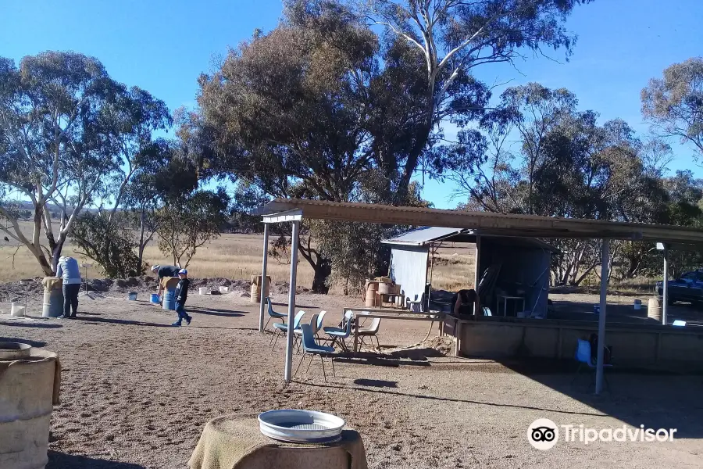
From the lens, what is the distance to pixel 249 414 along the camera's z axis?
375 centimetres

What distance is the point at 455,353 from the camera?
33.9 feet

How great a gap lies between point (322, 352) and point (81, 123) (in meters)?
19.5

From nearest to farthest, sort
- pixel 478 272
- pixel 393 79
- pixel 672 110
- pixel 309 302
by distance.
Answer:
pixel 478 272 < pixel 309 302 < pixel 393 79 < pixel 672 110

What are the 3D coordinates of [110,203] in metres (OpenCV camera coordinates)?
(-9.94, -1.27, 25.09)

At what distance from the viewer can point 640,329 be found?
33.6 feet

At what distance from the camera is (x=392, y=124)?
2223 centimetres

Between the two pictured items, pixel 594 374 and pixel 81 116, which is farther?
pixel 81 116

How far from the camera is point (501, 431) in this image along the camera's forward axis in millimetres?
6336

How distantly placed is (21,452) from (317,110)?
1879 centimetres

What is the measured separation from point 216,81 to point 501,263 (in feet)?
44.9

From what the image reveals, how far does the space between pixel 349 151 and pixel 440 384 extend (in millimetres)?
15250

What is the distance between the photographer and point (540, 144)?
86.4 ft

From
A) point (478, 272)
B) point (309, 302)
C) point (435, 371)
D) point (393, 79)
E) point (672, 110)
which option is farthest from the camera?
point (672, 110)

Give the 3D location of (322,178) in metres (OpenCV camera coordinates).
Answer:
(-1.09, -2.14, 23.30)

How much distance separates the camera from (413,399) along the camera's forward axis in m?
7.46

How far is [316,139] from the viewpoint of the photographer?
22.2 m

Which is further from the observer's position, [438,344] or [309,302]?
[309,302]

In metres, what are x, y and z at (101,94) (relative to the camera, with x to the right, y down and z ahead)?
(-9.81, -5.49, 23.84)

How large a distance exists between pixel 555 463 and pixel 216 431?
3469 millimetres

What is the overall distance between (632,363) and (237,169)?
17.1 metres

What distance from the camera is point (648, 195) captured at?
2681 cm

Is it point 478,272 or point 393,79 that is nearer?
point 478,272
